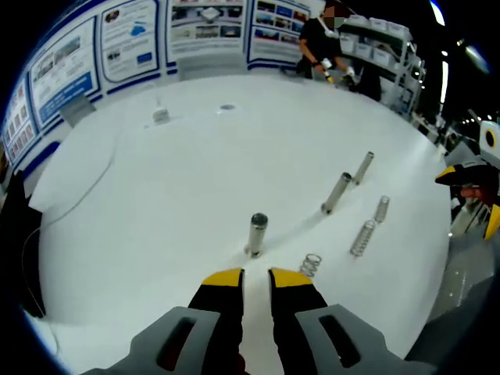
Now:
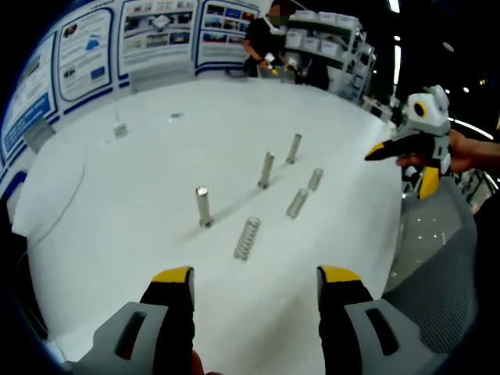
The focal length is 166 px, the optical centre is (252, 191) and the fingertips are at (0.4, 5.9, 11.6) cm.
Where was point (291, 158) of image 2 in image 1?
[357, 179]
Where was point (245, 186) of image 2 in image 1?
[301, 207]
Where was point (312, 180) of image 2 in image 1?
[379, 210]
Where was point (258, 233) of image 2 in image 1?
[318, 272]
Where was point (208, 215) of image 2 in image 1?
[259, 245]
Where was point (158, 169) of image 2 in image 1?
[200, 169]
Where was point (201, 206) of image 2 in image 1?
[252, 237]
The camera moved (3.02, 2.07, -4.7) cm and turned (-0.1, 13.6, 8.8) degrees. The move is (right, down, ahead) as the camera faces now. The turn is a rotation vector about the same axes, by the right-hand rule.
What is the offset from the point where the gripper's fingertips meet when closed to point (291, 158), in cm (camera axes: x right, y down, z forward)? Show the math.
Match in image 1: (357, 179)
Lens distortion: too large to triangulate
Depth by eye ≈ 30.0 cm
Right of the camera = (x - centre x) * depth / focal length = (291 - 252) * 30.0 / 166 = 7.0 cm
Down from the camera = (y - centre y) * depth / focal length = (158 - 191) * 30.0 / 166 = -6.0 cm
Offset = (right, down, depth) - fingertips = (7.0, -6.0, 30.0) - (0.4, 5.9, 11.6) = (6.6, -11.9, 18.4) cm
Between the fingers? no
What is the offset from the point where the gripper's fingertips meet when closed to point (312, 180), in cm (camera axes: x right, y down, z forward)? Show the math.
Match in image 1: (379, 210)
Lens distortion: too large to triangulate
Depth by eye ≈ 27.1 cm
Right of the camera ≈ 10.3 cm
Down from the camera ≈ -2.0 cm
Offset = (right, down, depth) - fingertips = (10.3, -2.0, 27.1) - (0.4, 5.9, 11.6) = (9.9, -7.9, 15.5) cm
Between the fingers? no
